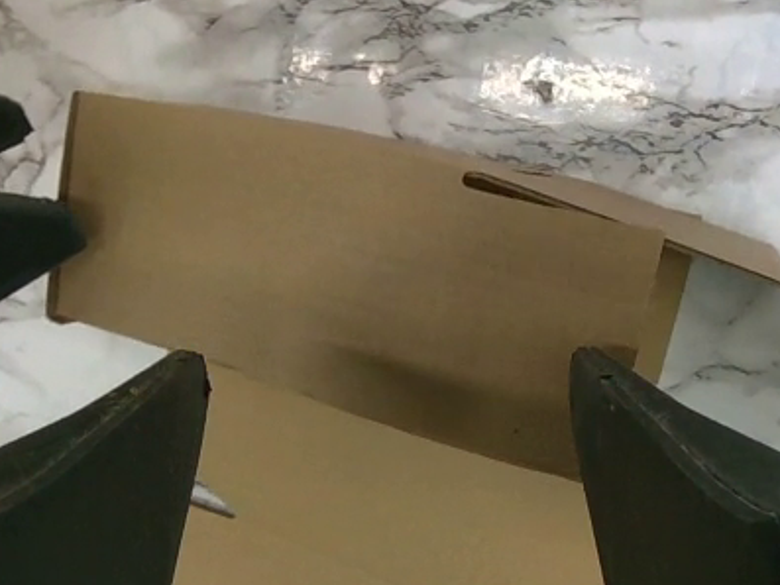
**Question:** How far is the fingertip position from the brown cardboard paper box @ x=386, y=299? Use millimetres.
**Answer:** About 19 mm.

